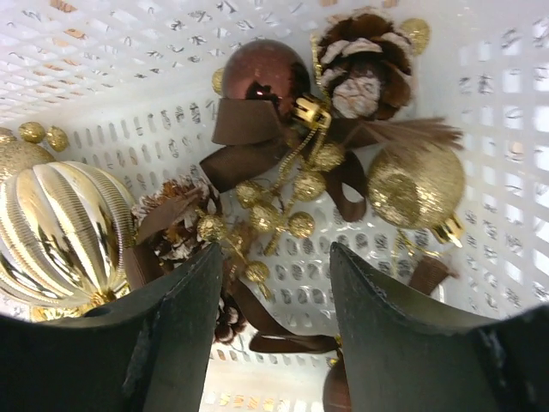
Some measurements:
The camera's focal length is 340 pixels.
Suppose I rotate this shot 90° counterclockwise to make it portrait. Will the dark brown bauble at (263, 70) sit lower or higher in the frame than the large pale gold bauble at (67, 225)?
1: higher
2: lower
1
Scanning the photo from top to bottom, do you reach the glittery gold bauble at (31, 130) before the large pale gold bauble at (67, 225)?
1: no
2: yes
2
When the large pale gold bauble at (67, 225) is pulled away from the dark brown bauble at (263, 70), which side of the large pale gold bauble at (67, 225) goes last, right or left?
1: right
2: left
1
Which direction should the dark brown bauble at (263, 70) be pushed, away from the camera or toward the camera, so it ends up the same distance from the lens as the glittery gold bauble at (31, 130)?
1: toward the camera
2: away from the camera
2
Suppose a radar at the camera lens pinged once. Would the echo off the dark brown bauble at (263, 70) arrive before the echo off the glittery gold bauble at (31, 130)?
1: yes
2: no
1
